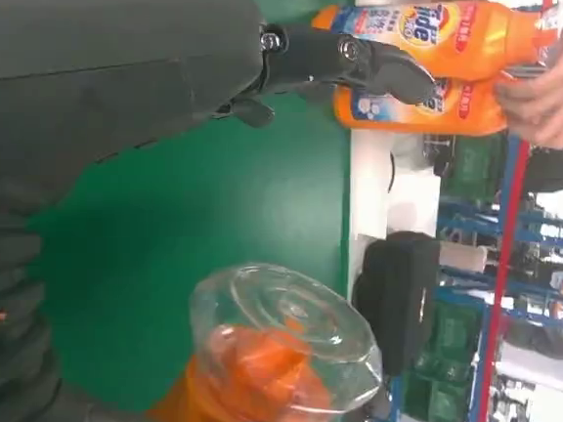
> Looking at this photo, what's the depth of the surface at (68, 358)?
35.9 centimeters
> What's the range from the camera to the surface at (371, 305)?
79.7 centimeters
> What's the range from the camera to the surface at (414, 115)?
52.6 centimeters
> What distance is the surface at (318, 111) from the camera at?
58.8 centimeters
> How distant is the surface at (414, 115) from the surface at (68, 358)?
45.1 centimeters
